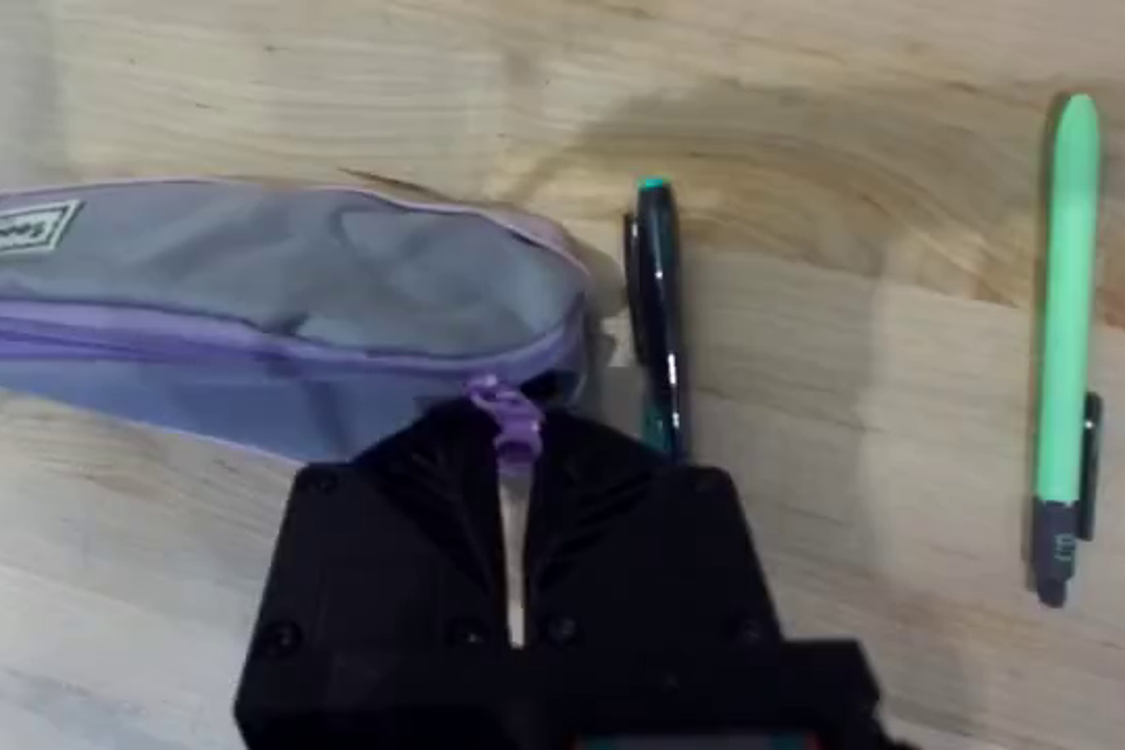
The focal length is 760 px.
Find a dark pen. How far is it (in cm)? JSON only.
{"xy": [657, 313], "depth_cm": 23.5}
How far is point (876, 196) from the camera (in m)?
0.224
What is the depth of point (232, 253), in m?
0.199
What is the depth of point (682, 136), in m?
0.231
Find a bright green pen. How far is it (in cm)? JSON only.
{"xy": [1069, 332], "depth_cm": 21.3}
